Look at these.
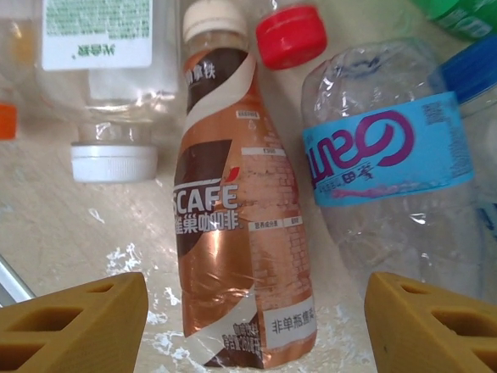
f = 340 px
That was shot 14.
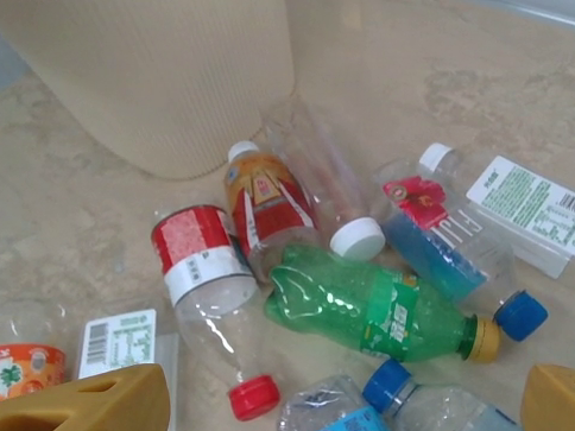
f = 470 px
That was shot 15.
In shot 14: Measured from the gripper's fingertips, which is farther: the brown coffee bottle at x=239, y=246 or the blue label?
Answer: the blue label
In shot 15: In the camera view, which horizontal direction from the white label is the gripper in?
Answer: left
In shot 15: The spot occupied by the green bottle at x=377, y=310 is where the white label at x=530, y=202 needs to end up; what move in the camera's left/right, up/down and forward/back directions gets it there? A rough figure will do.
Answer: 12 cm to the left, then 7 cm down, then 5 cm back
